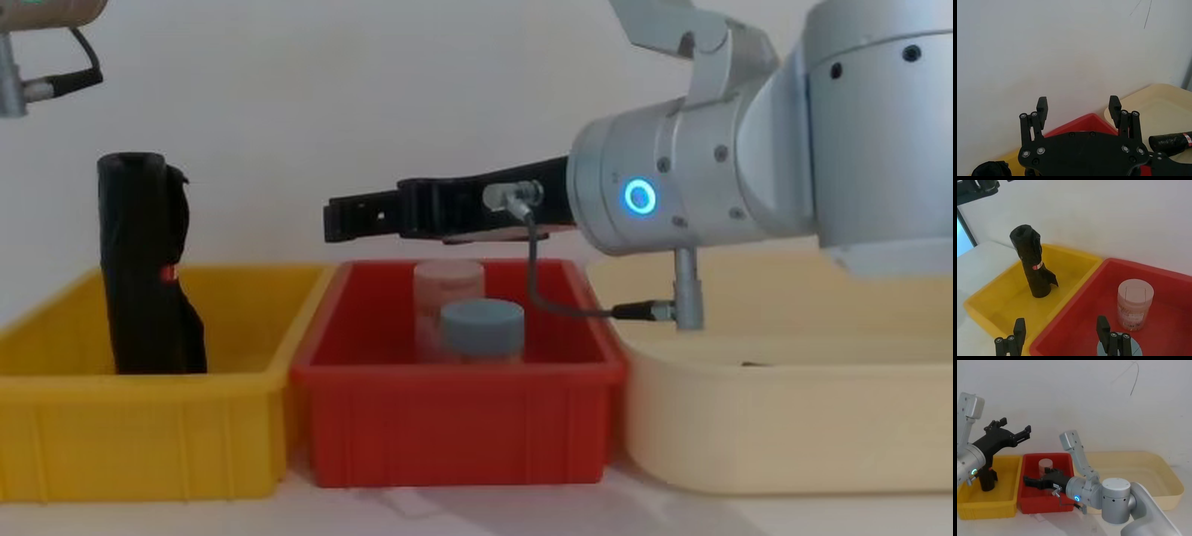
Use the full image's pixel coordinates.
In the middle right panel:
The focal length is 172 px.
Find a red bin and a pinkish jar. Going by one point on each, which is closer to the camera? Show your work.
Red bin: pixel (1062, 330), depth ≈ 27.3 cm
Pinkish jar: pixel (1134, 303), depth ≈ 24.2 cm
Depths: 24.2 < 27.3
Answer: pinkish jar
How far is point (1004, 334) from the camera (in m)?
0.261
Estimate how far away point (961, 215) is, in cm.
74.9
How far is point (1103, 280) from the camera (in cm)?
33.9
